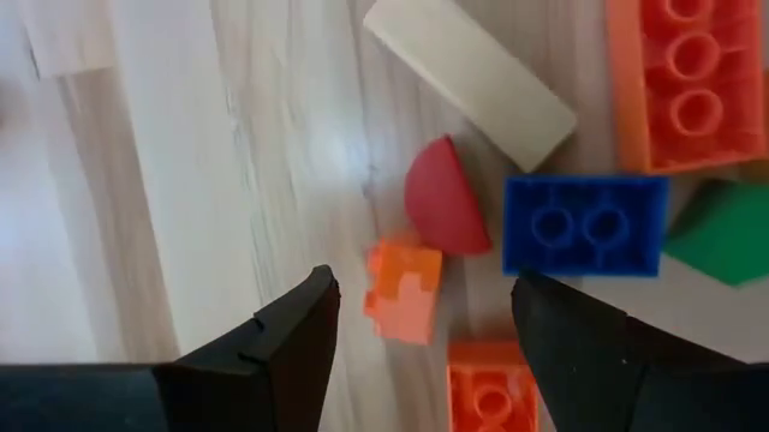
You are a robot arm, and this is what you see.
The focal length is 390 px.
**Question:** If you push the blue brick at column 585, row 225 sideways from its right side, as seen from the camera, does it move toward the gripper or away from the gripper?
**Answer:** toward the gripper

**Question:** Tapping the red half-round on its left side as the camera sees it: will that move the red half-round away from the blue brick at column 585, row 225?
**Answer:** no

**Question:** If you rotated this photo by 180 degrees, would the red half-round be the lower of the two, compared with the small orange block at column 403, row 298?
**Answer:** yes

